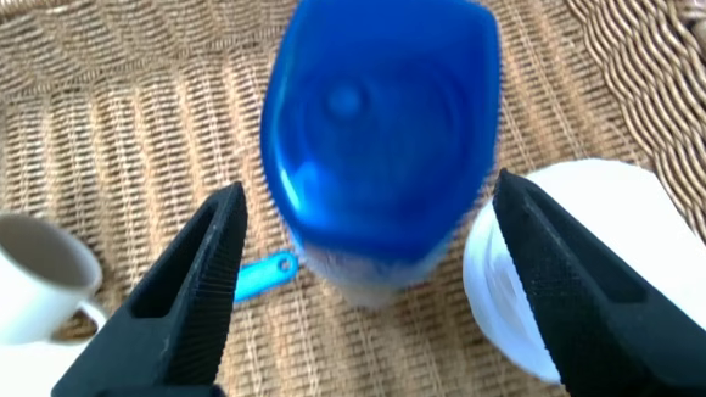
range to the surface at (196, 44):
24 centimeters
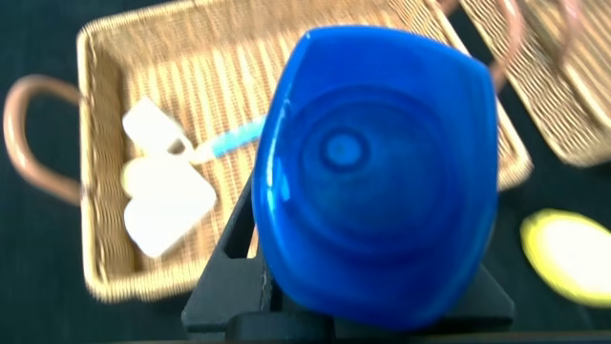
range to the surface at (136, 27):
36 centimeters
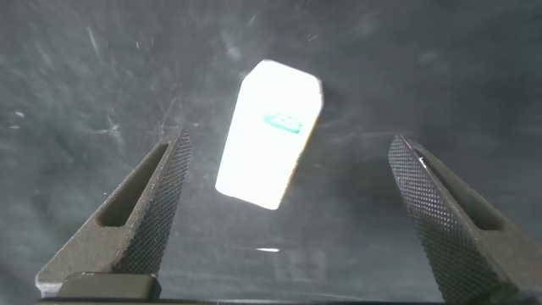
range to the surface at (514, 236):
8 centimeters
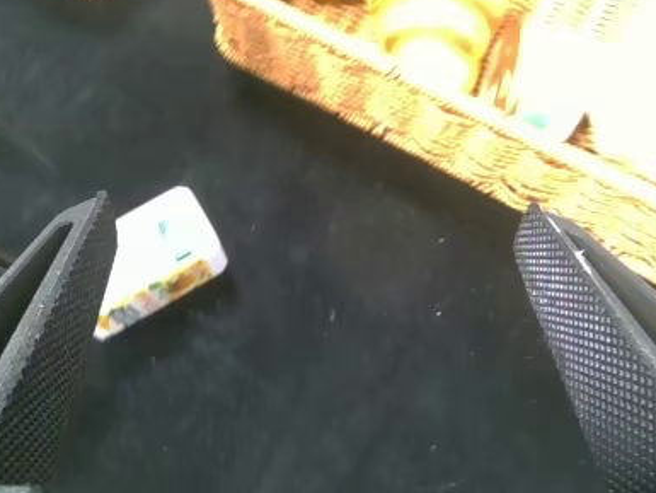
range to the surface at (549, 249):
12 centimeters
